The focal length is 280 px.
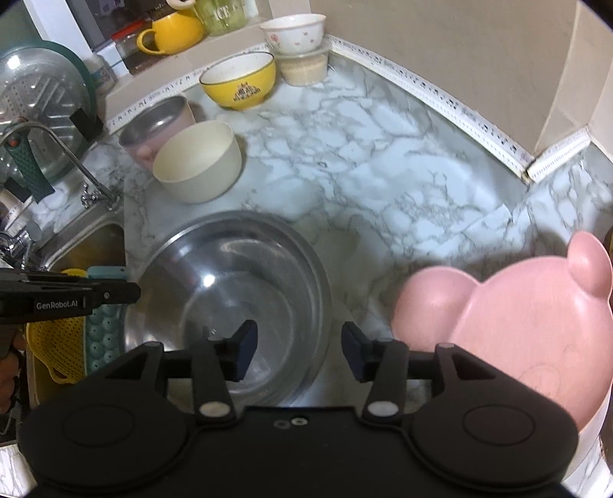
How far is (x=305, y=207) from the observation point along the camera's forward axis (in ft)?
1.006

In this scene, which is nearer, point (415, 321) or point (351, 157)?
point (415, 321)

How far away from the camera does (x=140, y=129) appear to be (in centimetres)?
38.9

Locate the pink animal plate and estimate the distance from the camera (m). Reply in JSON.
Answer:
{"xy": [536, 326], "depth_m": 0.175}

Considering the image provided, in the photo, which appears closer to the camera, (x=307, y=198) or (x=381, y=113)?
(x=307, y=198)

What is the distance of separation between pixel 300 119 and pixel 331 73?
16.4 cm

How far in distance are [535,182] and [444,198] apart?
110 mm

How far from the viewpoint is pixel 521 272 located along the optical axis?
0.569 ft

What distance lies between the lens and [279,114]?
1.344ft

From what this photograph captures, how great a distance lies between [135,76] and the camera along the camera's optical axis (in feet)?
1.261

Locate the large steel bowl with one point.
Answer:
(230,307)

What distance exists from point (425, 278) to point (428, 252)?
3.22 inches

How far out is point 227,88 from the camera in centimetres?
36.8

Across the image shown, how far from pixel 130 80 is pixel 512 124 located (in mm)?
593

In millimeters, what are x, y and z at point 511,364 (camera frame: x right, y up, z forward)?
(169, -84, 170)

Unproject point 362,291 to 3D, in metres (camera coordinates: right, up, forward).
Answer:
(0.055, -0.028, 0.251)

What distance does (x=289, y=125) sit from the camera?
1.276ft

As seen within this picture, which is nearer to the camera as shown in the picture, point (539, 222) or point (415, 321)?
point (415, 321)

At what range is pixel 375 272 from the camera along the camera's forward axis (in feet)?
0.845
